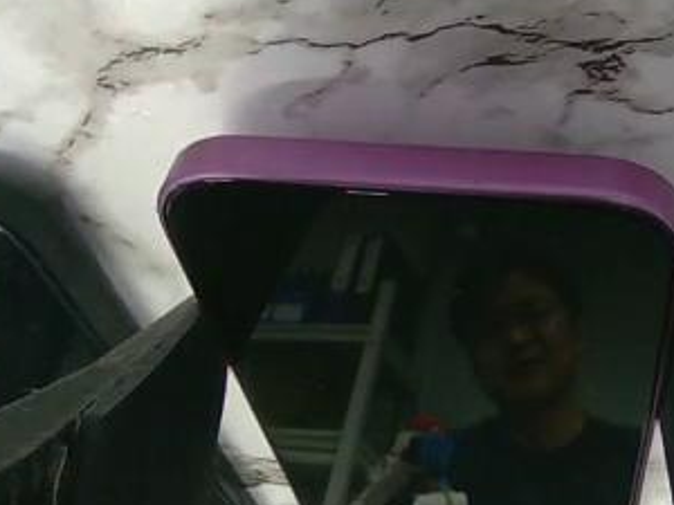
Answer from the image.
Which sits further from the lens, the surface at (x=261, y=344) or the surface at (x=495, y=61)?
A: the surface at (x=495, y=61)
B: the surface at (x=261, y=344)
B: the surface at (x=261, y=344)
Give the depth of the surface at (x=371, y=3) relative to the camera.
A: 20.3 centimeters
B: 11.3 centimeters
B: 11.3 centimeters
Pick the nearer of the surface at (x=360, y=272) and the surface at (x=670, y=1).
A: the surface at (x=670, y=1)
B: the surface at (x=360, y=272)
A: the surface at (x=670, y=1)
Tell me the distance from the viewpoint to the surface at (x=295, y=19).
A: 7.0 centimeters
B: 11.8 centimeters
B: 11.8 centimeters
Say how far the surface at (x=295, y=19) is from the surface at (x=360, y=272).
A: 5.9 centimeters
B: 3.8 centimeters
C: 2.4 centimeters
B: 3.8 centimeters
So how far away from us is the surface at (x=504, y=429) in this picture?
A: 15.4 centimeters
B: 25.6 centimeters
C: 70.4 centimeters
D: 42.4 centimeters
A: 15.4 centimeters
